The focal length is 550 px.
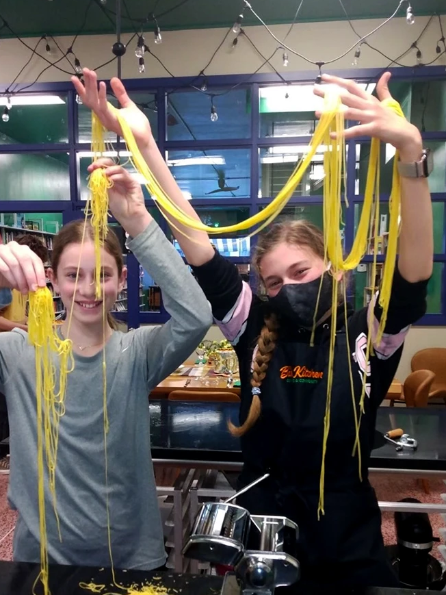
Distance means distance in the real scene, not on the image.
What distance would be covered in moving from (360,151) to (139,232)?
493cm

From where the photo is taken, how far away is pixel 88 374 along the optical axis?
1348 millimetres

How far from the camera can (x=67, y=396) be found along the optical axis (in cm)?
134

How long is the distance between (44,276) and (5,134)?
6.32 meters

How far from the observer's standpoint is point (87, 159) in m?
6.31

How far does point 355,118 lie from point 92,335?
0.81 metres

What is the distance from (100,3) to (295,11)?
74.9 inches

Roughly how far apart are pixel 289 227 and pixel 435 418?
1710 mm

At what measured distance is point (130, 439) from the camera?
53.0 inches

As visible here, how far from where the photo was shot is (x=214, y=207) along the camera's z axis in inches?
237

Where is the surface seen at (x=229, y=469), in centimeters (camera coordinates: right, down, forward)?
(3, 70, 221)

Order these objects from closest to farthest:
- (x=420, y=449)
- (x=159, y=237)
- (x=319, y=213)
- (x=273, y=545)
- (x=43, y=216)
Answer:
1. (x=273, y=545)
2. (x=159, y=237)
3. (x=420, y=449)
4. (x=319, y=213)
5. (x=43, y=216)

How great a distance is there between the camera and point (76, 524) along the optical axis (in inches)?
49.7

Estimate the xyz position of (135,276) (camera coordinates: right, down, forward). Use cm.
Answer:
(-99, -23, 617)

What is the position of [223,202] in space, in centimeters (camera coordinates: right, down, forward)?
(0, -101, 597)

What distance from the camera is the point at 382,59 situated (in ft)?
19.1

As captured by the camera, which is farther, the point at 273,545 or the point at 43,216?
the point at 43,216

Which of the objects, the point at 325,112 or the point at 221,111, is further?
the point at 221,111

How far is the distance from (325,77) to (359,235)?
0.33m

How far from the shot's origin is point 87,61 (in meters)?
6.13

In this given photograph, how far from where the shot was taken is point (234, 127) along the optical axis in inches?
275

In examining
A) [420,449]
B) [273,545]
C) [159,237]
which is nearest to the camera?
[273,545]

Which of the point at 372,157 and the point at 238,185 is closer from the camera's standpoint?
the point at 372,157
